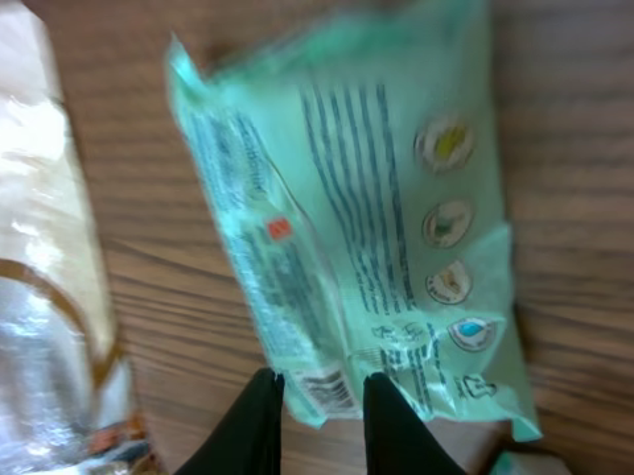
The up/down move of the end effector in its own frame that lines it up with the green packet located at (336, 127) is 5.2 centimeters up.
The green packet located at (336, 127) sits 6.2 centimeters from the gripper's fingertips.
